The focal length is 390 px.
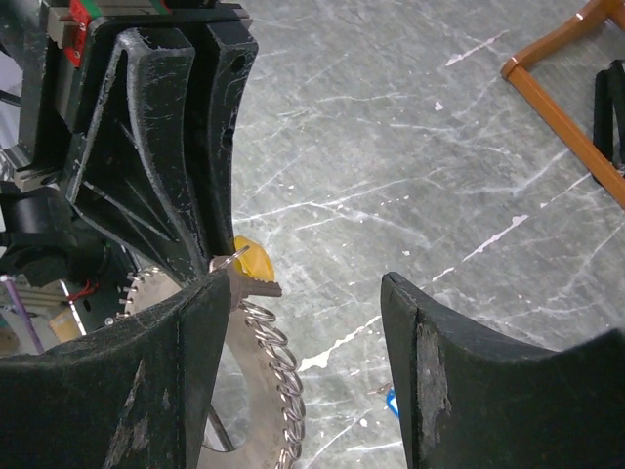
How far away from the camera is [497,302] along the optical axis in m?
0.439

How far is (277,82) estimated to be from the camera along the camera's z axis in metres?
0.530

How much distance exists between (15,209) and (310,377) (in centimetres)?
33.3

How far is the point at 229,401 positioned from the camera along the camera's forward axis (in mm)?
429

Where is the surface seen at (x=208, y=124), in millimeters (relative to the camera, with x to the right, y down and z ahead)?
(-45, -43, 154)

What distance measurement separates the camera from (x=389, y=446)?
408 mm

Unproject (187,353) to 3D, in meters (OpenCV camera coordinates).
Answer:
(-0.036, 0.033, 0.105)

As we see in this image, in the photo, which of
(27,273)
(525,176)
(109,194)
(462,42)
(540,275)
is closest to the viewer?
(109,194)

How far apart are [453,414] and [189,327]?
71 millimetres

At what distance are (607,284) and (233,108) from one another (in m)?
0.473

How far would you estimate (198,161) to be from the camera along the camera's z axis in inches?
6.50

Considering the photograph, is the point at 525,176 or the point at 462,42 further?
the point at 462,42

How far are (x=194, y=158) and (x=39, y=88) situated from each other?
58 mm

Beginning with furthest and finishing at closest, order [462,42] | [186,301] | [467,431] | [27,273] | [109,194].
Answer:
[462,42] > [27,273] > [109,194] > [186,301] > [467,431]

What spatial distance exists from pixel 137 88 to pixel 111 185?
0.207ft

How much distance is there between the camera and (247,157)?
503 mm

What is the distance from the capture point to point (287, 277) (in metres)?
0.460

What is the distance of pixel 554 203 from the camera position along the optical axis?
465mm

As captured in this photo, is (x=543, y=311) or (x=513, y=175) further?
(x=513, y=175)

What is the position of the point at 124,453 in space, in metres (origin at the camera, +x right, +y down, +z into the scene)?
(-0.038, 0.043, 0.073)

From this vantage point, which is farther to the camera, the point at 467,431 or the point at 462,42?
the point at 462,42

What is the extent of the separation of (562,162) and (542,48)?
0.490ft

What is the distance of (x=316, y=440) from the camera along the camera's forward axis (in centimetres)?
41.3
